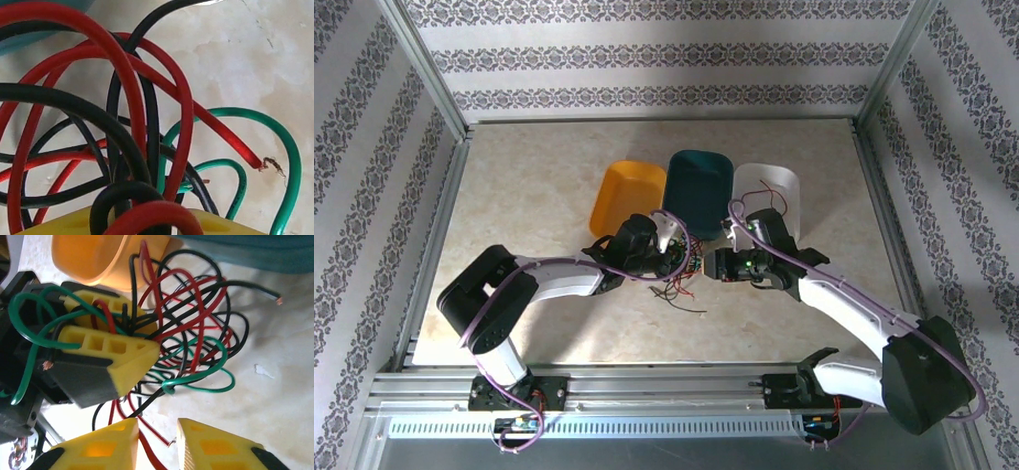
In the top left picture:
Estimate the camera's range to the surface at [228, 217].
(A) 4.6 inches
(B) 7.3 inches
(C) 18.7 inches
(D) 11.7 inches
(B) 7.3 inches
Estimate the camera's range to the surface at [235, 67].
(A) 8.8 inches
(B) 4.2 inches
(A) 8.8 inches
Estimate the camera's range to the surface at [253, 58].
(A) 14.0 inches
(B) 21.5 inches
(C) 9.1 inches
(C) 9.1 inches
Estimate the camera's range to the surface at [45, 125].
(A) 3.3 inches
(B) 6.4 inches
(B) 6.4 inches
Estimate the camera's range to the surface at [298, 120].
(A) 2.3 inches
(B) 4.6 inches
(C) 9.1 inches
(C) 9.1 inches
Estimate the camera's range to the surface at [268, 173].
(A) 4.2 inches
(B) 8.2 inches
(B) 8.2 inches
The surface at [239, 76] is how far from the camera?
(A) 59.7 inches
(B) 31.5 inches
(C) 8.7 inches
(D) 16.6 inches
(C) 8.7 inches
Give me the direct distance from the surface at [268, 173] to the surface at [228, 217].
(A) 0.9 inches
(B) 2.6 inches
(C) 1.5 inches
(C) 1.5 inches
